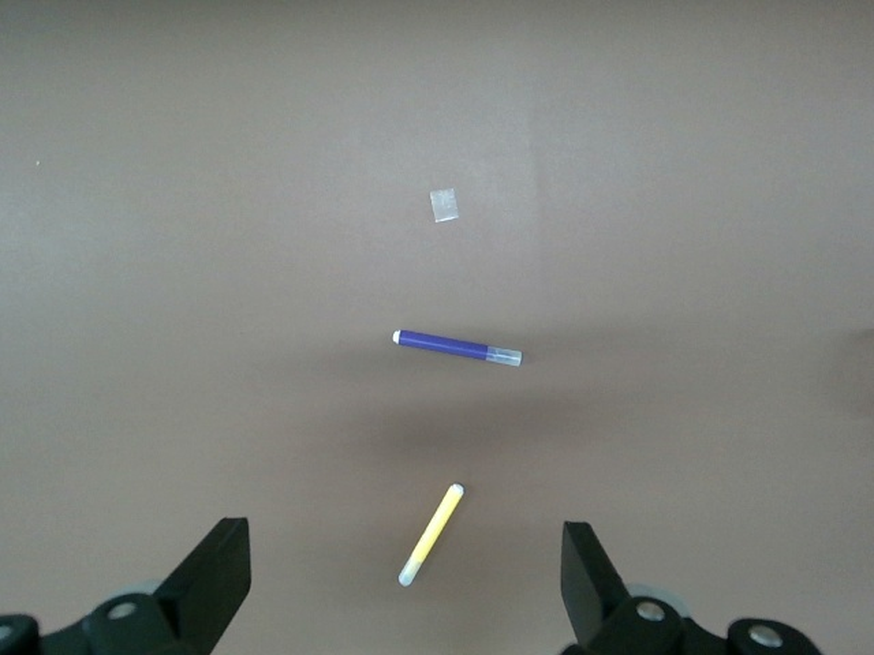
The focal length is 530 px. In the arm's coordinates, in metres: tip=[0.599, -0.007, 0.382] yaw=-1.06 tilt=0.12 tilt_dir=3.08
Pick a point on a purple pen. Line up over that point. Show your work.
Purple pen: pixel (429, 341)
Going straight down, the gripper lands at: (455, 323)
Error right in the image ≈ -0.027 m
Error up in the image ≈ -0.018 m
Image right, in the arm's axes = (cos(yaw), sin(yaw)) = (cos(-1.06), sin(-1.06)) = (0.489, -0.872)
Image up, in the arm's axes = (-sin(yaw), cos(yaw)) = (0.872, 0.489)
Move = error right × image right + error up × image up = -0.027 × (0.489, -0.872) + (-0.018) × (0.872, 0.489) = (-0.029, 0.015) m
Goal = tip + move = (0.599, -0.007) + (-0.029, 0.015) = (0.570, 0.008) m
Length of the move = √((-0.029)² + 0.015²) = 0.033 m
Lined up already (within 0.02 m)? 0.033 ≥ 0.02, so no
